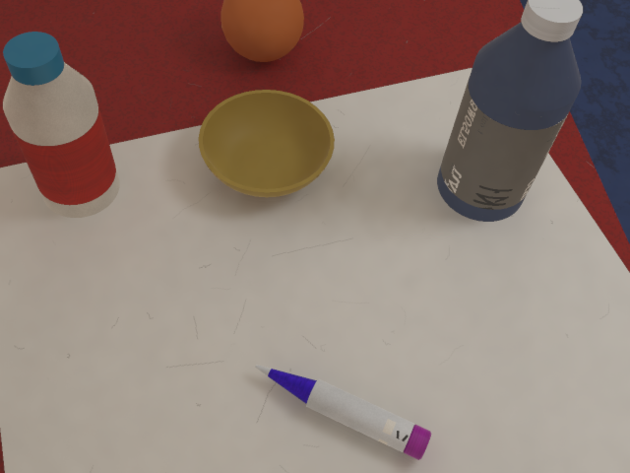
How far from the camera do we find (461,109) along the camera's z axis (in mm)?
450

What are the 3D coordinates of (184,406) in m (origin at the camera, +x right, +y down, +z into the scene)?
(-0.077, 0.101, 0.410)

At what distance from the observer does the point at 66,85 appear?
404 millimetres

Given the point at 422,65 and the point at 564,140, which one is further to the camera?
the point at 422,65

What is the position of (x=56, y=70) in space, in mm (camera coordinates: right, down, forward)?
(-147, -94, 394)

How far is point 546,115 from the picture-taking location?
0.41 m

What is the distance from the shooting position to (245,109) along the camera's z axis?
52.0cm

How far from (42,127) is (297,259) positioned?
0.590 feet

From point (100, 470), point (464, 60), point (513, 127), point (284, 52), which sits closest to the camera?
point (100, 470)

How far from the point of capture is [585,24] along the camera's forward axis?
1.75 metres

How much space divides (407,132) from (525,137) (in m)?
0.13

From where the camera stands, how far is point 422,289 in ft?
1.52

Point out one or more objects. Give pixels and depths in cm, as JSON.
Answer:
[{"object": "marker", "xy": [354, 412], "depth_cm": 39.6}, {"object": "bottle", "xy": [58, 127], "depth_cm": 40.8}, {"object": "bowl", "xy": [266, 143], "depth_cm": 52.2}]

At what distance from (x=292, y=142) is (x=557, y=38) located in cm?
20.9

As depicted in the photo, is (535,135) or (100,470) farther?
(535,135)

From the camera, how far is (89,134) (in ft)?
1.41

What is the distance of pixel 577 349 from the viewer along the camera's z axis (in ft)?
1.46

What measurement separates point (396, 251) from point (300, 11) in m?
0.21
